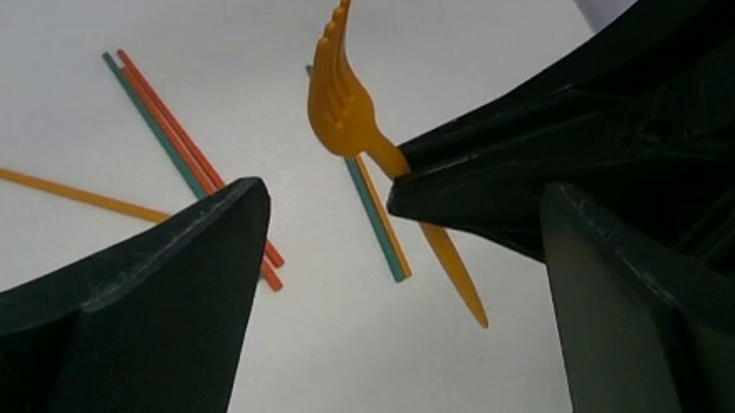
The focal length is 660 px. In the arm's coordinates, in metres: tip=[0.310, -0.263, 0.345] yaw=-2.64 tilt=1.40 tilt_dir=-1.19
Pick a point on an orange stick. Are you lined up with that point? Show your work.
Orange stick: pixel (141, 84)
Spot straight below the gripper: (114, 353)
Gap right in the image ≈ -0.020 m, after correcting for the viewing angle (in raw pixels, the point is right of the landing spot)
Gap up in the image ≈ 0.174 m
Image right, in the arm's axes = (cos(yaw), sin(yaw)) = (cos(-2.64), sin(-2.64)) = (-0.877, -0.481)
Image up, in the arm's axes = (-sin(yaw), cos(yaw)) = (0.481, -0.877)
Move = gap right × image right + gap up × image up = -0.020 × (-0.877, -0.481) + 0.174 × (0.481, -0.877) = (0.101, -0.143) m
Target = tip + move = (0.310, -0.263) + (0.101, -0.143) = (0.411, -0.406) m
Distance to move = √(0.101² + (-0.143)²) = 0.175 m
Lined up (within 0.02 m)? 0.175 ≥ 0.02, so no
